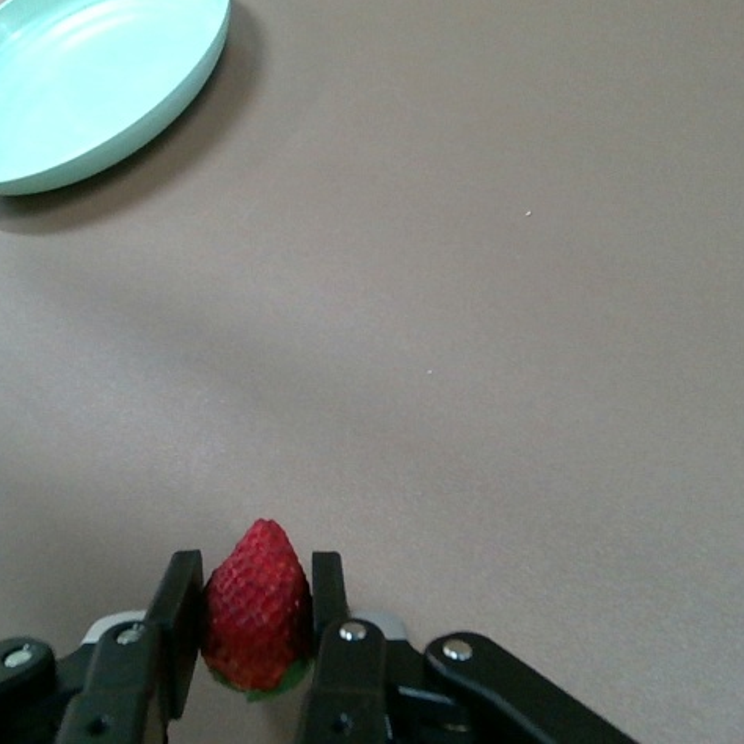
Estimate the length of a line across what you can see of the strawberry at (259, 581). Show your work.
Real size ≈ 3.9 cm
Edge pixels: (253, 691), (263, 520)
Size in pixels = √((263 − 253)² + (691 − 520)²) = 171 px
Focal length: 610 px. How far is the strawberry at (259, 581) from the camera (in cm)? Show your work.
Distance from the camera = focal length × real size ÷ size in pixels = 610 × 3.9 ÷ 171 = 13.9 cm
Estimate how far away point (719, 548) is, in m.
0.160
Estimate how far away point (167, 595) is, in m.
0.139
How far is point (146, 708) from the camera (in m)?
0.092
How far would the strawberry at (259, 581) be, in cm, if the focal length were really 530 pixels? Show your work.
Distance from the camera = focal length × real size ÷ size in pixels = 530 × 3.9 ÷ 171 = 12.1 cm
